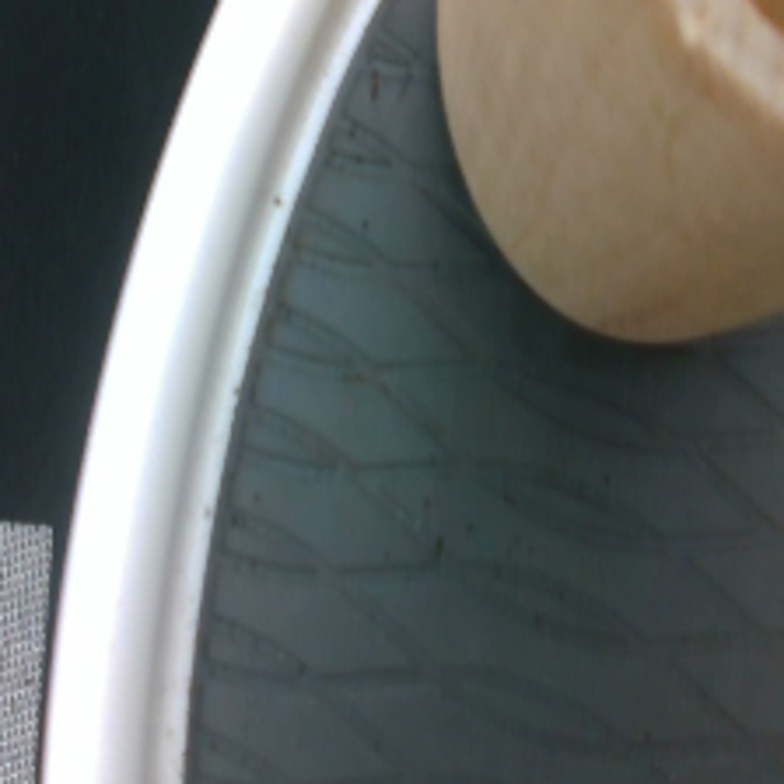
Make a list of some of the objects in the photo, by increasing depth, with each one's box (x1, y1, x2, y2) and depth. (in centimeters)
1. light wooden cup: [438, 0, 784, 343]; 7.1 cm
2. gray woven fabric: [0, 522, 52, 784]; 29.2 cm

